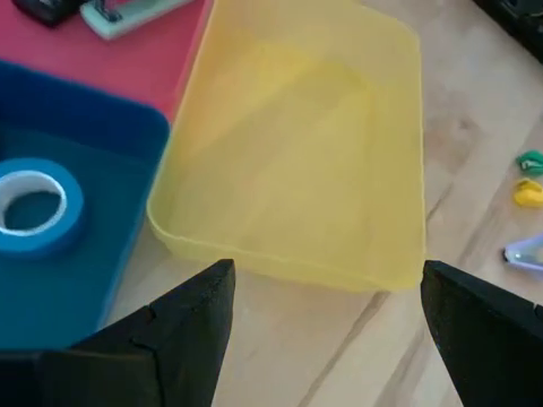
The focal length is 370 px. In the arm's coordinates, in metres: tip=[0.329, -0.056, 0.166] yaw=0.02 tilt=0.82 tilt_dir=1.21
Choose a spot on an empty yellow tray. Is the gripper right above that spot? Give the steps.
Empty yellow tray: pixel (300, 147)
Spot straight below the gripper: (215, 323)
Gap right in the image: about 0.065 m
Gap up in the image: about 0.157 m
Image right, in the arm's axes = (cos(yaw), sin(yaw)) = (cos(0.02), sin(0.02)) = (1.000, 0.020)
Image up, in the arm's axes = (-sin(yaw), cos(yaw)) = (-0.020, 1.000)
Move = gap right * image right + gap up * image up = 0.065 * (1.000, 0.020) + 0.157 * (-0.020, 1.000) = (0.062, 0.158) m
New position = tip + move = (0.329, -0.056) + (0.062, 0.158) = (0.391, 0.102) m
Distance to move = sqrt(0.062^2 + 0.158^2) = 0.170 m
Lined up (within 0.02 m)? 0.170 >= 0.02, so no
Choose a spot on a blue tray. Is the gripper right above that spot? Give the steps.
Blue tray: pixel (61, 282)
Spot straight below the gripper: (215, 323)
Gap right in the image: about -0.102 m
Gap up in the image: about 0.023 m
Image right, in the arm's axes = (cos(yaw), sin(yaw)) = (cos(0.02), sin(0.02)) = (1.000, 0.020)
Image up, in the arm's axes = (-sin(yaw), cos(yaw)) = (-0.020, 1.000)
Move = gap right * image right + gap up * image up = -0.102 * (1.000, 0.020) + 0.023 * (-0.020, 1.000) = (-0.102, 0.021) m
New position = tip + move = (0.329, -0.056) + (-0.102, 0.021) = (0.227, -0.035) m
Distance to move = sqrt((-0.102)^2 + 0.021^2) = 0.104 m
Lined up (within 0.02 m)? 0.104 >= 0.02, so no
